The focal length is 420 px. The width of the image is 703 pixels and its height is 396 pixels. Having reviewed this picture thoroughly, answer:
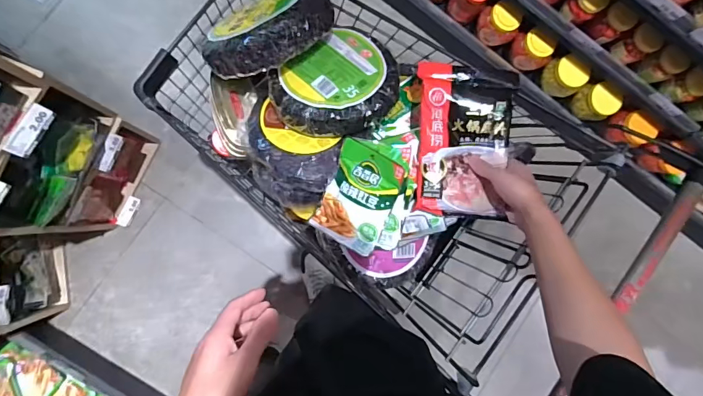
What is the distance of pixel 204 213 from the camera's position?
1322mm

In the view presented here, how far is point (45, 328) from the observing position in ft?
3.949

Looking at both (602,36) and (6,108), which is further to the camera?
(602,36)

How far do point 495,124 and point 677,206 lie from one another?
0.891 ft

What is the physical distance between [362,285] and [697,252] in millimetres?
1355

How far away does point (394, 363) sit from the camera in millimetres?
445

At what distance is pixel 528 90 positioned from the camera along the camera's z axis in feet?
4.089

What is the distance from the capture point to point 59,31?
1.289 metres

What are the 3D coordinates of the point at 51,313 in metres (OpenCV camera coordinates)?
(-0.832, 0.320, 1.194)

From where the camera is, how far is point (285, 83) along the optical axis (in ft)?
2.081

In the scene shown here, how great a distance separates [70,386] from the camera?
3.603ft

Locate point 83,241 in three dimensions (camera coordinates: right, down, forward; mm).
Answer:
(-796, 129, 1275)

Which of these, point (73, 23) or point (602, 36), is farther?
point (73, 23)

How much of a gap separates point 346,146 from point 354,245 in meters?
0.149

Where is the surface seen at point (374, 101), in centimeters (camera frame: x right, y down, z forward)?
(3.4, -14.3, 62.2)

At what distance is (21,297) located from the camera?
1093 mm

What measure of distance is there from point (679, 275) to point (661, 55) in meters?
0.839

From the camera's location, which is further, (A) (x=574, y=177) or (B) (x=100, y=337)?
(B) (x=100, y=337)

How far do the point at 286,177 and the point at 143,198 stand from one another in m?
0.840

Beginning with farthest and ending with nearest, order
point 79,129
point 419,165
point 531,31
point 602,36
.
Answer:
point 531,31, point 602,36, point 79,129, point 419,165

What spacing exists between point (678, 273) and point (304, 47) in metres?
1.522

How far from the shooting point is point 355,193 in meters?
0.625

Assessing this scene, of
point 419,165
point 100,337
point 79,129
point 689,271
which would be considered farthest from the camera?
point 689,271
